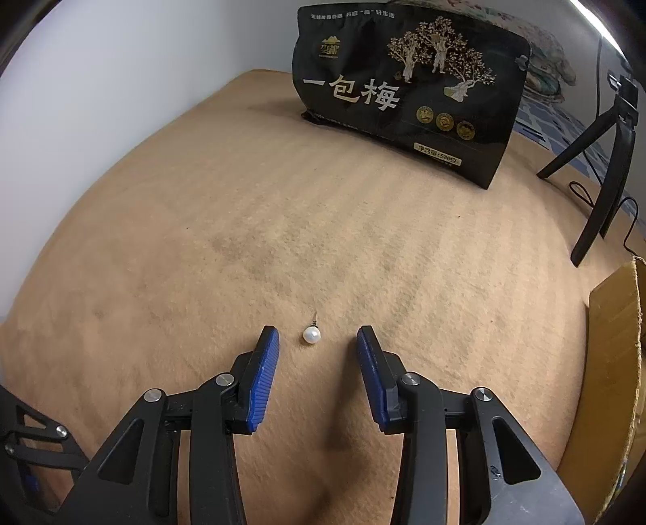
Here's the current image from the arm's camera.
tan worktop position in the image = <242, 242>
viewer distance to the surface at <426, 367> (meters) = 0.111
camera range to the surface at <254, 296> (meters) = 0.142
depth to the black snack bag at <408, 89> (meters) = 0.168
